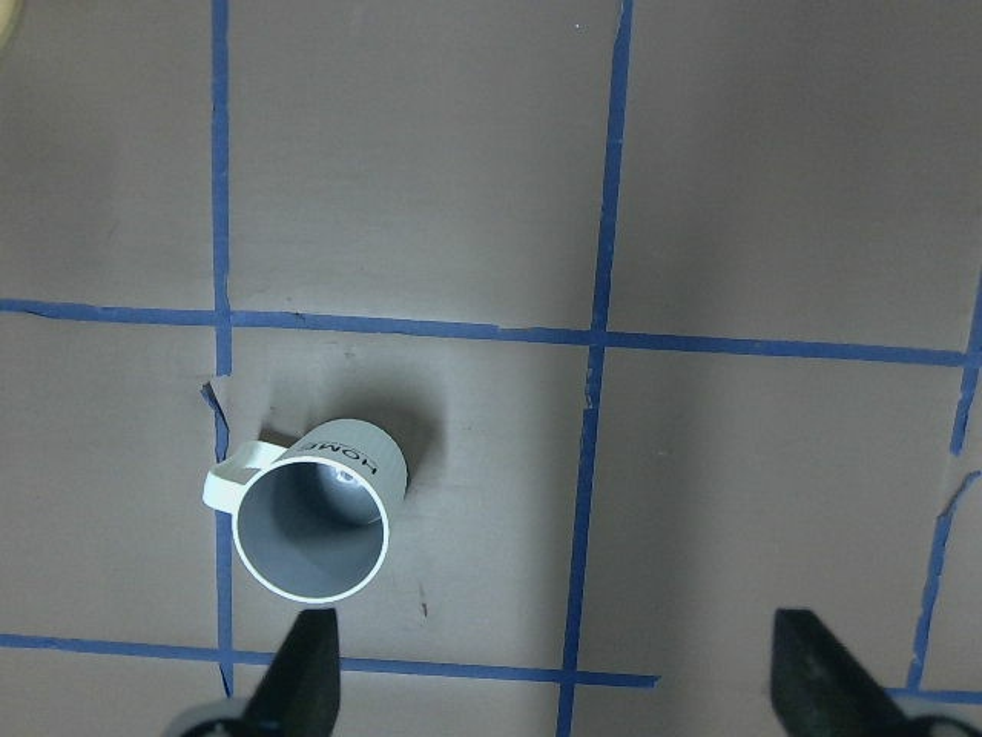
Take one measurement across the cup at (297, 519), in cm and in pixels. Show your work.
Physical size ≈ 11.0 cm
Opposite edges: (242, 555), (400, 453)
Size in the image = √((400 − 242)² + (555 − 453)²) = 188 px
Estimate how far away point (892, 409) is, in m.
0.460
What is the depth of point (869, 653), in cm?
48.9
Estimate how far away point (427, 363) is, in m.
0.460
